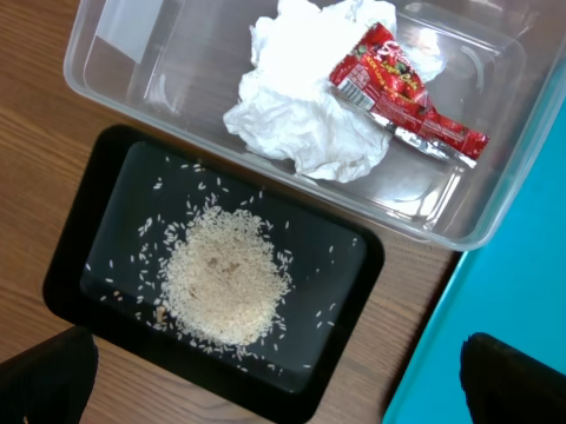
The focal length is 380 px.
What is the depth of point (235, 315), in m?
0.368
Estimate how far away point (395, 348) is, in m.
0.356
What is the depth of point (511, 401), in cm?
7.7
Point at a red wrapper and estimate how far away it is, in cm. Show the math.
Position in the image: (375, 77)
Edges: (353, 50), (461, 158)
Size in pixels = √((461 − 353)² + (158 − 50)²) = 153 px
Actual size ≈ 12.2 cm
Distance = focal length × actual size / size in pixels = 380 × 12.2 / 153 = 30.3 cm
